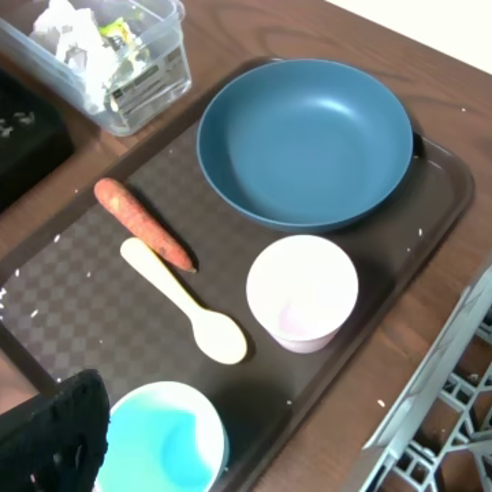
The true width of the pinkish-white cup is 7.6 cm.
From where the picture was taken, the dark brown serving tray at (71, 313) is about 38.4 cm away.
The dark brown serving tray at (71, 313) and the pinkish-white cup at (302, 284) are 21.9 cm apart.
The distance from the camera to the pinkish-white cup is 30.6 cm.
